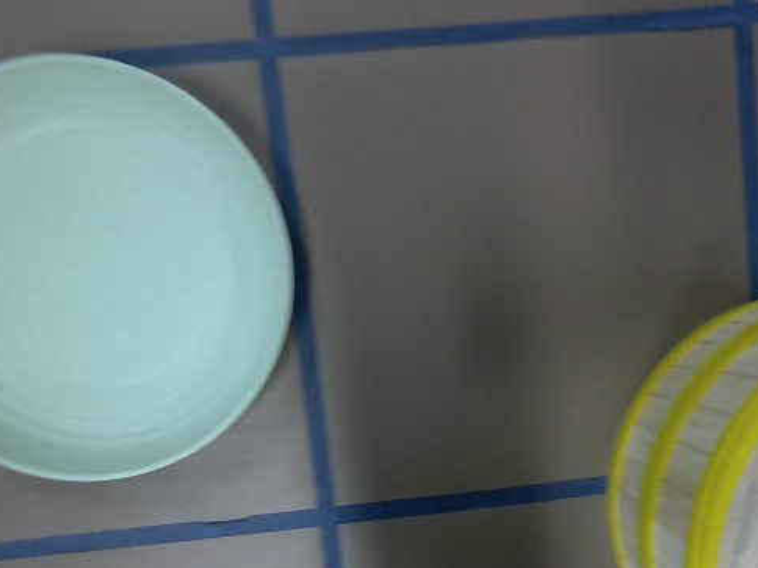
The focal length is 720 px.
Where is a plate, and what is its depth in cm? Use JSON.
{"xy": [116, 254], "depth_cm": 36.6}
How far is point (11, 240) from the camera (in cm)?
36.2
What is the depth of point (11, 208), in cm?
36.0
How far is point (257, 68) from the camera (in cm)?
36.6
